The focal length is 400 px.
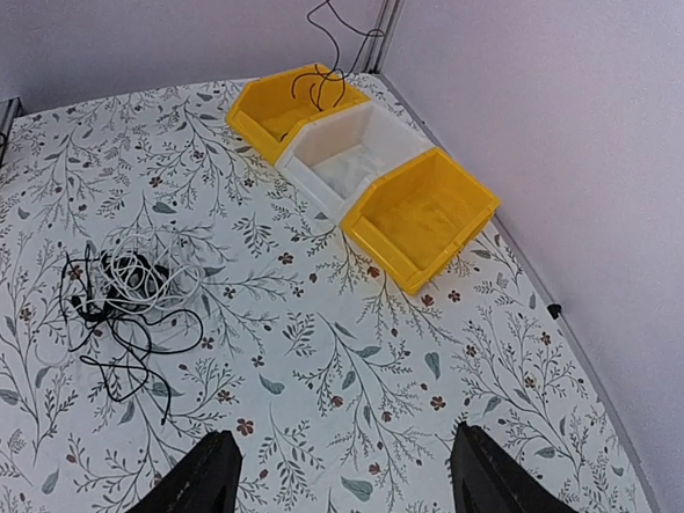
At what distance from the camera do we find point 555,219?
20.04 inches

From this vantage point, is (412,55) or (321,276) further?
(412,55)

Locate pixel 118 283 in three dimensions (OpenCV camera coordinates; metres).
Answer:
(-0.221, 0.027, 0.348)

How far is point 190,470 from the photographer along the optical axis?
0.237ft

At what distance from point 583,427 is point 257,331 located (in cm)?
42.0

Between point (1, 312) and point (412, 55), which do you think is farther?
point (412, 55)

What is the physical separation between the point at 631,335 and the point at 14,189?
33.90 inches

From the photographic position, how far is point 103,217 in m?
0.43

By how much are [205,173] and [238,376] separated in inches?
11.05

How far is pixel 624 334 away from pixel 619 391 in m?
0.09

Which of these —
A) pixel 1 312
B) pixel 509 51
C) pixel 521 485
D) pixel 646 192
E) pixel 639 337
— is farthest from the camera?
pixel 509 51

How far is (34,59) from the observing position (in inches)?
18.78

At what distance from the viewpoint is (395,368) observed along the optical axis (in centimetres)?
40.8

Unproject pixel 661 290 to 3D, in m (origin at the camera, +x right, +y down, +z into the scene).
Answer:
(0.391, 0.044, 0.373)

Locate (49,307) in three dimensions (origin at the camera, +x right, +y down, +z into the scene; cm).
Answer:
(-31.8, 5.7, 34.6)

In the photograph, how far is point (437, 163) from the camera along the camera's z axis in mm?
521

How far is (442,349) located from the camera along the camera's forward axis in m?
0.43

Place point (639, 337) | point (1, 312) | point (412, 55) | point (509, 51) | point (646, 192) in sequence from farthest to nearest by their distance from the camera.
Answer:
point (412, 55)
point (509, 51)
point (639, 337)
point (646, 192)
point (1, 312)

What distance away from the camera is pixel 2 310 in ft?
1.07

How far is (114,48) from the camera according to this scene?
544 millimetres

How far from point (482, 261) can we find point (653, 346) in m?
0.27

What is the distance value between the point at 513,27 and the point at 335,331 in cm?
49.7

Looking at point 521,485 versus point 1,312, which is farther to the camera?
point 1,312
